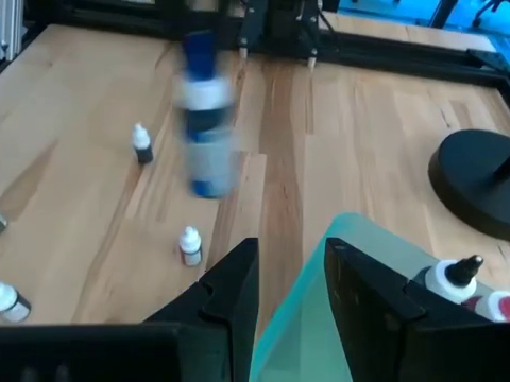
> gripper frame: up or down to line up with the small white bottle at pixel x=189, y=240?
Down.
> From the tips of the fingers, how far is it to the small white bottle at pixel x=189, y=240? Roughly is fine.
Approximately 192 mm.
